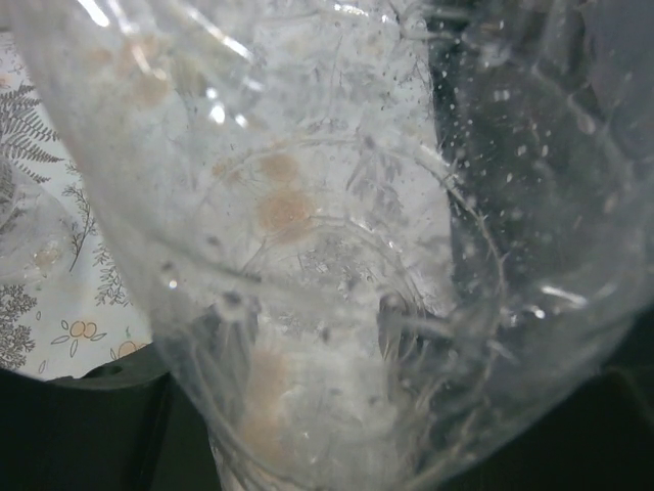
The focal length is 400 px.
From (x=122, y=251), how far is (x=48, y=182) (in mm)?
86

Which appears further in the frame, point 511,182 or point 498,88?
point 498,88

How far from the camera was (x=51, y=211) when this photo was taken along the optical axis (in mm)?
249

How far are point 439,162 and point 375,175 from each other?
0.155ft

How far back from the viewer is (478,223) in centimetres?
26.1

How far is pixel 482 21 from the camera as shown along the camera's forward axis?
330 mm

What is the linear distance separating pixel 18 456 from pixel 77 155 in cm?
31.1

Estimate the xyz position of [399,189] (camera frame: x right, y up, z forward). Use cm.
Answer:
(5.5, 4.1, 27.4)

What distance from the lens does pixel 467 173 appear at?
0.28 meters

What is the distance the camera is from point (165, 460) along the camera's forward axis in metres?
0.07

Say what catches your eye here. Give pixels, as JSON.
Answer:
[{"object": "bottle", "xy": [307, 256]}]

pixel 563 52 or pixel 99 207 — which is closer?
pixel 99 207

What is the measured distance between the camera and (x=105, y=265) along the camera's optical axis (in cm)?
25.9

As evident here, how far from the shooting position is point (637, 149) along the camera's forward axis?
28.2 cm

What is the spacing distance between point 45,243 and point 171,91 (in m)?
0.15

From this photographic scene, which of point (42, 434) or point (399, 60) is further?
point (399, 60)

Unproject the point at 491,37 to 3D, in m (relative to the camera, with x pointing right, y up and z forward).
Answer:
(0.141, 0.174, 0.325)

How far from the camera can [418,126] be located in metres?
0.30
